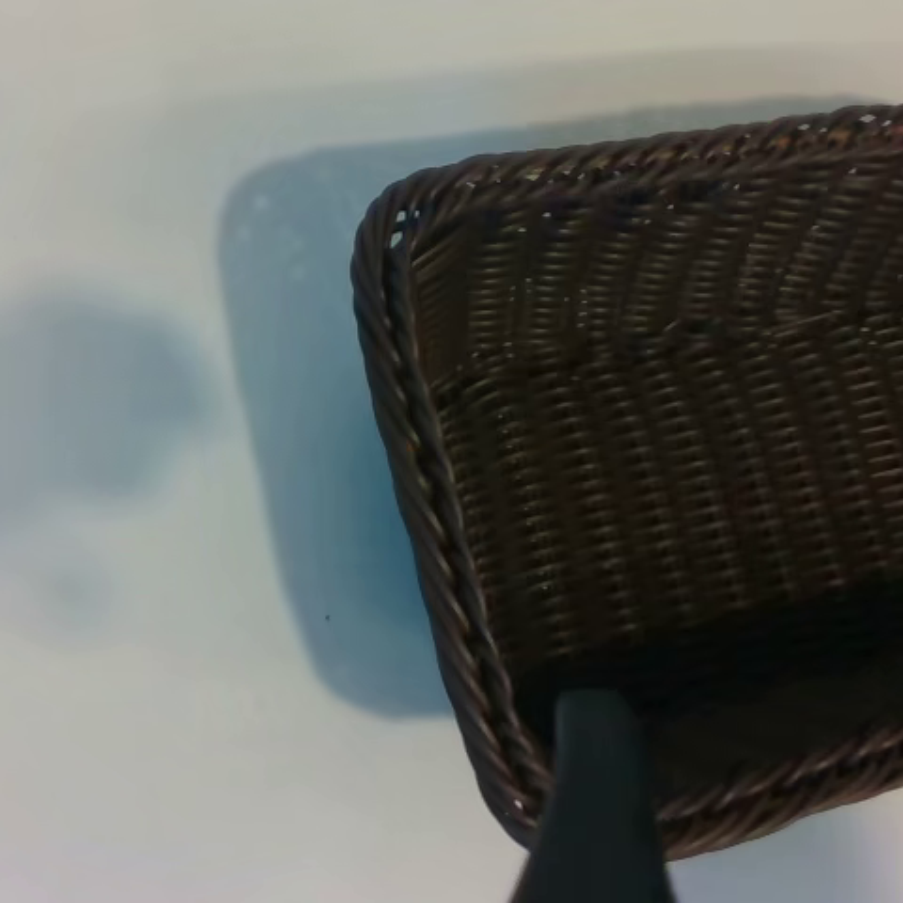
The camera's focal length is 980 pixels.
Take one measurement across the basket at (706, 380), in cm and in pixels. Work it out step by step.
Real size: about 19.8 cm
Edge pixels: (687, 133), (778, 827)
Size in the image = sqrt((778 - 687)^2 + (827 - 133)^2) = 700 px
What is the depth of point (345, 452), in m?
0.344
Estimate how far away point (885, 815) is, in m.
0.359
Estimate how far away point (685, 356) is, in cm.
36.9
